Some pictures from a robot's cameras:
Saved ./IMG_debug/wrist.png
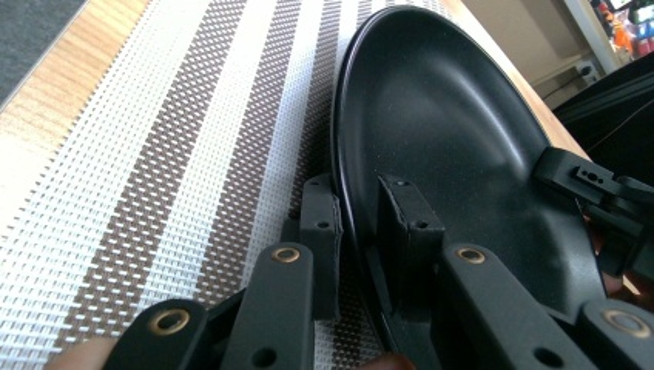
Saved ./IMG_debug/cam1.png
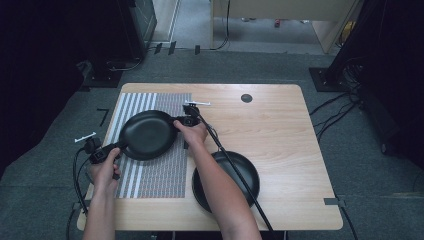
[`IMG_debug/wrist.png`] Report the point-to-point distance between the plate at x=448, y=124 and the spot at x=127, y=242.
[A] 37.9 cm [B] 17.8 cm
B

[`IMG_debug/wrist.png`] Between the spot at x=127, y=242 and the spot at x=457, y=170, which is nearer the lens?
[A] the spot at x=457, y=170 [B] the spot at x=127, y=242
B

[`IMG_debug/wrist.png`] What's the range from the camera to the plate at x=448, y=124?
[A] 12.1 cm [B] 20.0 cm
B

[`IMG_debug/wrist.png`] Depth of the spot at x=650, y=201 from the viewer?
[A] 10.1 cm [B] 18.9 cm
B

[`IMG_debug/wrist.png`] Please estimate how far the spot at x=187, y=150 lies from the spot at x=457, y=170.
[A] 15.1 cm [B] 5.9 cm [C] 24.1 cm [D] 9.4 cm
A

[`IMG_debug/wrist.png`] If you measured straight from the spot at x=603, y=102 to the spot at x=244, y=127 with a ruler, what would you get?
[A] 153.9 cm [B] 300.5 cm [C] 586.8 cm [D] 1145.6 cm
A

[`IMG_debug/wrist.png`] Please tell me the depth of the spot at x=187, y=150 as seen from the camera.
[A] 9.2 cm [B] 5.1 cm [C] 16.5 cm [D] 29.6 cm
A

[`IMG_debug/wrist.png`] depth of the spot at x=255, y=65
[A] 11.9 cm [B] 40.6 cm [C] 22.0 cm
A

